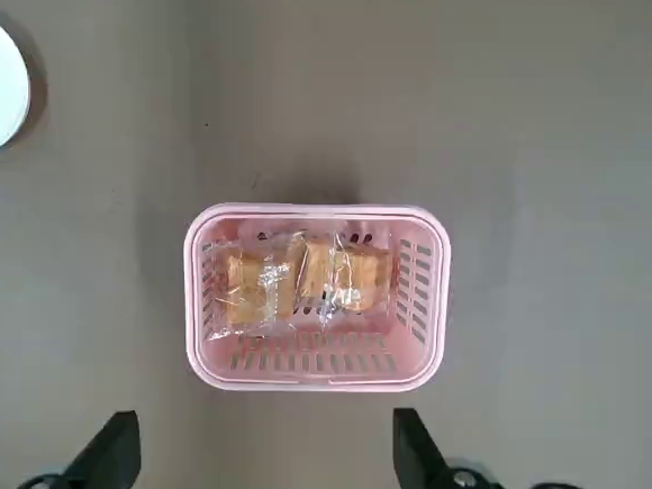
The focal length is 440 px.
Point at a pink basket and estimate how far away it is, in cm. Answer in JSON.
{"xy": [390, 353], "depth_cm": 48.3}
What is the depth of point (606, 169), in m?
0.57
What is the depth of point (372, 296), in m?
0.51
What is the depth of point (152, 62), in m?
0.56
